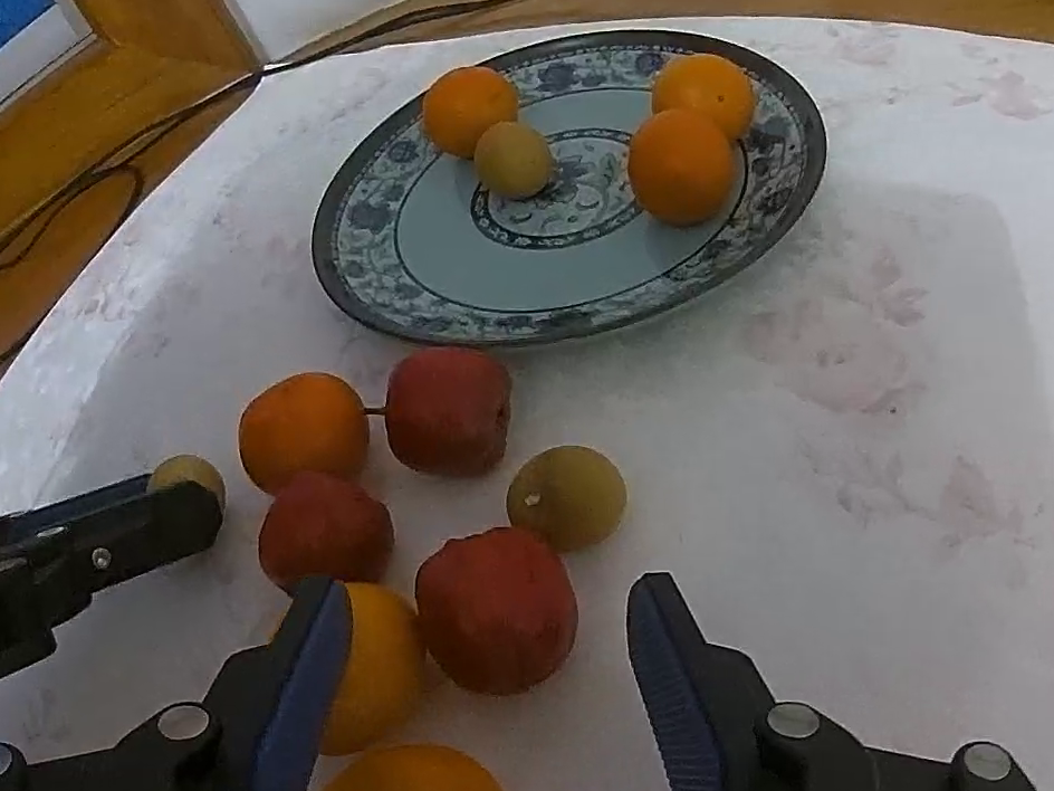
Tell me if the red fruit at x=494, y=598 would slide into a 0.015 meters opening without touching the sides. No.
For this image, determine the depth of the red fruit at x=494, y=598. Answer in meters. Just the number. 0.126
